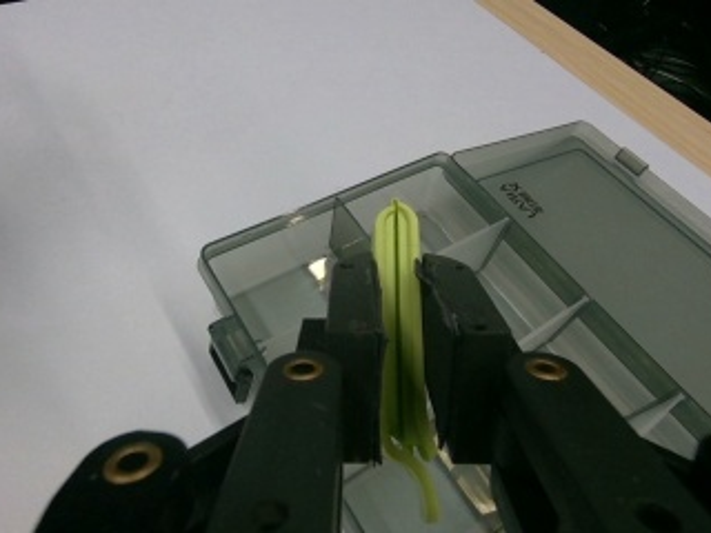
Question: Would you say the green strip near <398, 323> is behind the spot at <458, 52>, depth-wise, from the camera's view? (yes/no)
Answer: No.

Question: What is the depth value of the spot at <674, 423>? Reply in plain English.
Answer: The picture puts the spot at <674, 423> at a depth of 190 mm.

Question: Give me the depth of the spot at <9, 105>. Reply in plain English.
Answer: The spot at <9, 105> sits 281 mm from the camera.

